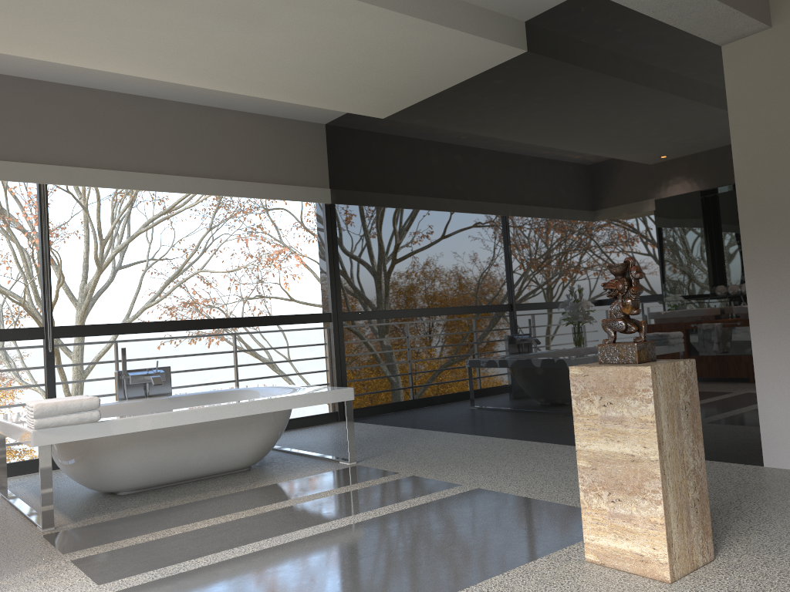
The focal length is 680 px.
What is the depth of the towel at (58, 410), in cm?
360.6
